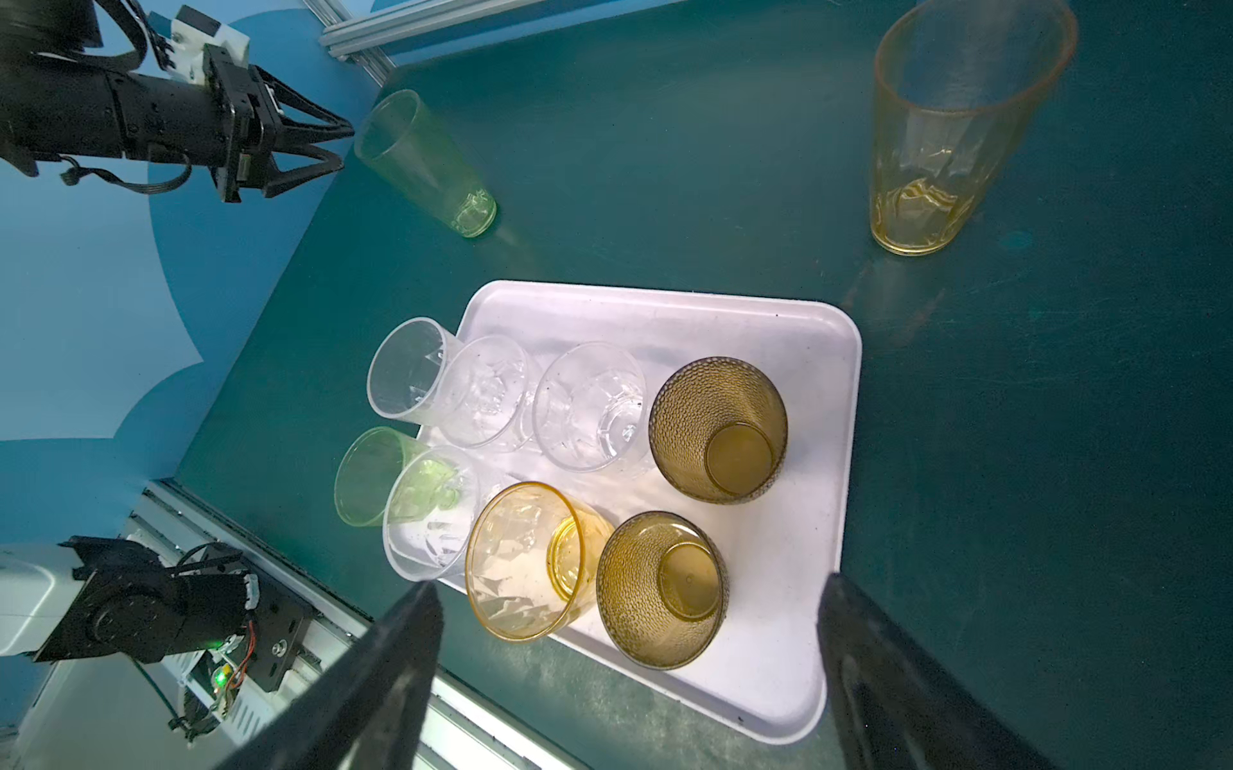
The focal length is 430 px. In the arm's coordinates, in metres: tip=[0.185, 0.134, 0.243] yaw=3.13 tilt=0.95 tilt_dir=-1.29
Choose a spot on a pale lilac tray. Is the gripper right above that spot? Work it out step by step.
Pale lilac tray: pixel (800, 400)
Spot straight below the gripper: (745, 590)
Offset right in the picture ≈ 0.053 m
Offset up in the picture ≈ 0.121 m
Picture right, in the arm's axes = (cos(yaw), sin(yaw)) = (cos(3.13), sin(3.13)) = (-1.000, 0.012)
Picture up, in the arm's axes = (-sin(yaw), cos(yaw)) = (-0.012, -1.000)
Move = offset right × picture right + offset up × picture up = 0.053 × (-1.000, 0.012) + 0.121 × (-0.012, -1.000) = (-0.054, -0.120) m
Goal = tip + move = (0.185, 0.134) + (-0.054, -0.120) = (0.131, 0.014) m
Length of the move = √((-0.054)² + (-0.120)²) = 0.132 m
Lined up (within 0.02 m)? 0.132 ≥ 0.02, so no
